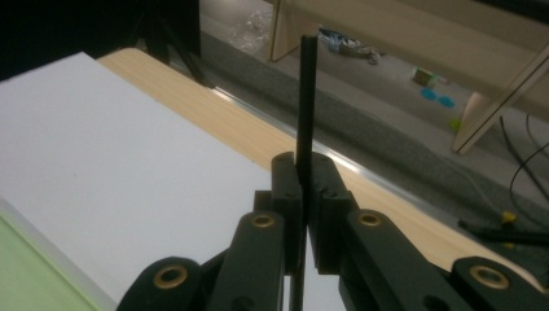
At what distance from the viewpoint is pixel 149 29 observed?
133.1cm

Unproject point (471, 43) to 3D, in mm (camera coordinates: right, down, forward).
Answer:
(822, -465, 1159)

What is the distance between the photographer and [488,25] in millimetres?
1090

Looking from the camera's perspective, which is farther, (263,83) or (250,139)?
(263,83)

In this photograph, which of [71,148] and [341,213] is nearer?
[341,213]

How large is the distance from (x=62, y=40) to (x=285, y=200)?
1349 millimetres

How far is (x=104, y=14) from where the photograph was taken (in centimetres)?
116.0

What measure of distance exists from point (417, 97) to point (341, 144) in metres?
0.722

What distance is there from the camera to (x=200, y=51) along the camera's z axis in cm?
162.4

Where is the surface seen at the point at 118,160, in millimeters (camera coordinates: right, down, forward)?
(-202, 6, 364)

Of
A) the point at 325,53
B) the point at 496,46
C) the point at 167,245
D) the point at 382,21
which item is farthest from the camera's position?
the point at 325,53

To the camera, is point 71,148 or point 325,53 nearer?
point 71,148

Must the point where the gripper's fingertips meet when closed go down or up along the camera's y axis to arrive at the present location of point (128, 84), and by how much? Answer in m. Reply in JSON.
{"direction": "up", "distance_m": 0.122}

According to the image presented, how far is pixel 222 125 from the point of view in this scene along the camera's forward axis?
1.471 ft

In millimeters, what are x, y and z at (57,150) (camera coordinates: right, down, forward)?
(-278, -6, 359)

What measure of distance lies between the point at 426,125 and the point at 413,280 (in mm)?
1728

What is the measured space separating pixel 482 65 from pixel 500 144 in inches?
23.87

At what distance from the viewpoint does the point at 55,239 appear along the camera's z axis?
29.0 centimetres

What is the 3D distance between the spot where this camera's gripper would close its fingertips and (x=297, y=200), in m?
0.035

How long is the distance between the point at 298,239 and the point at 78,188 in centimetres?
34.6

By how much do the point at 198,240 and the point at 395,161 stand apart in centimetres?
123.4

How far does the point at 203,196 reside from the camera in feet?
1.142

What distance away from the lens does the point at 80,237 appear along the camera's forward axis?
29.5 centimetres

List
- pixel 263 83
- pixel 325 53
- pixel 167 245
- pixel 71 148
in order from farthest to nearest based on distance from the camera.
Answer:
pixel 325 53
pixel 263 83
pixel 71 148
pixel 167 245

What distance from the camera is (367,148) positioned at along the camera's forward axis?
1378mm

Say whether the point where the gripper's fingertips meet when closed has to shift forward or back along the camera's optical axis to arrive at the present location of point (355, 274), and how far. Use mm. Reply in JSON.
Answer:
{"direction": "back", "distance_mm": 44}

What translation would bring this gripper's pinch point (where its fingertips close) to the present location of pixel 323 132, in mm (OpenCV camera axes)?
(235, -119, 1289)
